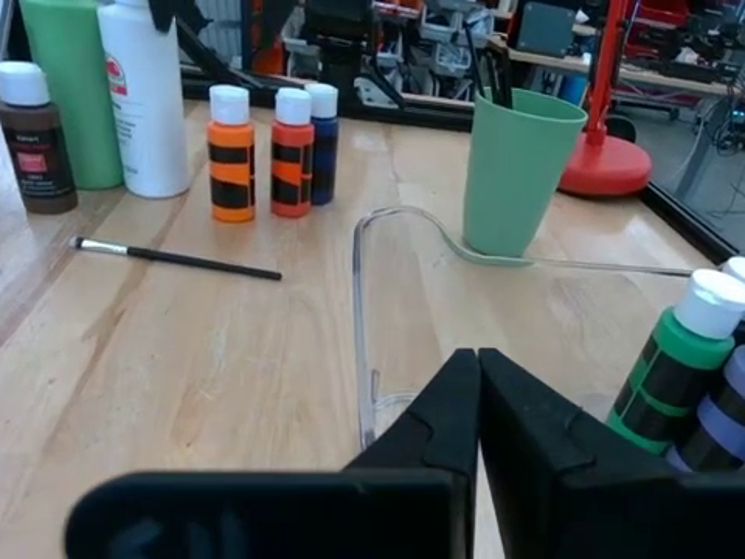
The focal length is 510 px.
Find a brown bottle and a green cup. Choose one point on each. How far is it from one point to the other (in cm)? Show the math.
Brown bottle: at (25, 107), depth ≈ 32.8 cm
Green cup: at (525, 137), depth ≈ 35.9 cm
Offset across the image ≈ 33.4 cm
Depth offset = 35.9 - 32.8 = 3.1 cm
Total distance = √(offset across the image² + depth offset²) = √(33.4² + 3.1²) = 33.5 cm
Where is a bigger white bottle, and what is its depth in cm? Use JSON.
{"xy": [142, 48], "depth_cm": 34.3}
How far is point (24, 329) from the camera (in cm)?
27.1
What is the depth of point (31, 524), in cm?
19.1
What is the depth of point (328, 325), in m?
0.32
